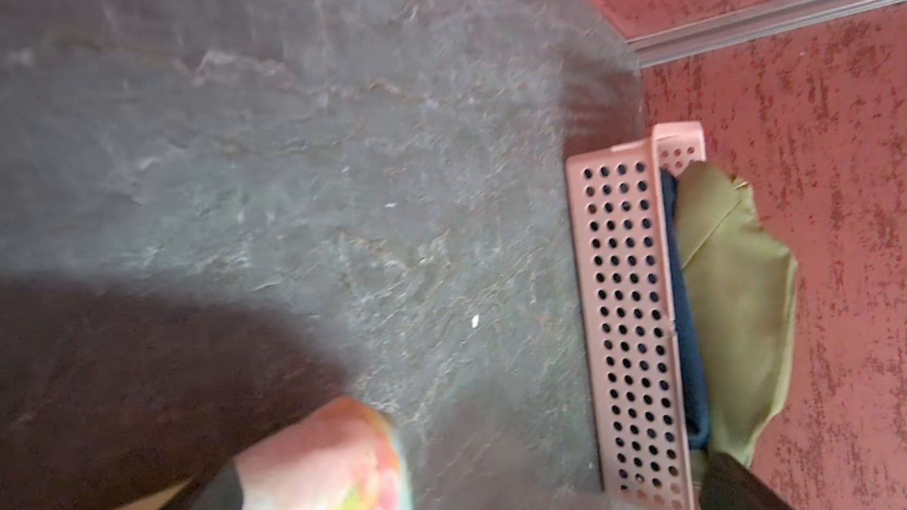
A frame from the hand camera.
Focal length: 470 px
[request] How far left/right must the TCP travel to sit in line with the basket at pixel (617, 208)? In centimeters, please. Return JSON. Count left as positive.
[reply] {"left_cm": -12.6}
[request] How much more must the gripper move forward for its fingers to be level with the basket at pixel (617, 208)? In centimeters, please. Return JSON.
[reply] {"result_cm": 30.0}
